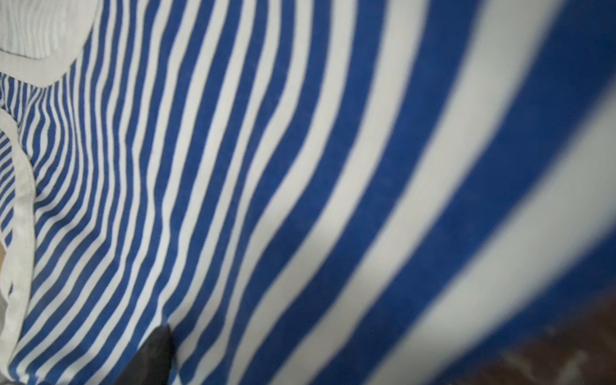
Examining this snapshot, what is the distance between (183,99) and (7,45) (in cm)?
16.1

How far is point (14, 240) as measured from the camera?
13.5cm

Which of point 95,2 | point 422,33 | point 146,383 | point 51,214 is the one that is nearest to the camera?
point 422,33

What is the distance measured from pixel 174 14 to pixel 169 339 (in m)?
0.09

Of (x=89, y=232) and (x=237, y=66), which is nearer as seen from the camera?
(x=237, y=66)

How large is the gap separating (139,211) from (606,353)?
125 millimetres

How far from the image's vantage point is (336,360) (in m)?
0.07

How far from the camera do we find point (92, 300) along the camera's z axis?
11.5 centimetres

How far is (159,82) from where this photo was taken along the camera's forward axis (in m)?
0.09

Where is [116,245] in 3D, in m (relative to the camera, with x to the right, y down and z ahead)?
(-0.075, 0.019, 0.111)

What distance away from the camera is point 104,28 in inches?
3.88

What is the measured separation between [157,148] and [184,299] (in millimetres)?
45

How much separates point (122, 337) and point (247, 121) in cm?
9.4

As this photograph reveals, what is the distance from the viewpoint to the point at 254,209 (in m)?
0.07

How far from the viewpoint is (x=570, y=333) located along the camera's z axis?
8.4 cm

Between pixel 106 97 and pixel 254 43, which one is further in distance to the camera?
pixel 106 97

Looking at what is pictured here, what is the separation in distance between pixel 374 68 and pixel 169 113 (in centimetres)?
6.3

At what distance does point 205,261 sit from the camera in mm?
86

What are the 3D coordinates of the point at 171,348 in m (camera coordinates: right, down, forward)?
(-0.041, 0.043, 0.090)

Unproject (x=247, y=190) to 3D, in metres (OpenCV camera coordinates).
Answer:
(-0.015, 0.000, 0.073)

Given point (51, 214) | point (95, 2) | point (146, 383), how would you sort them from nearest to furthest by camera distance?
point (146, 383), point (95, 2), point (51, 214)

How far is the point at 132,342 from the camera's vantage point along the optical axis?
10.7cm
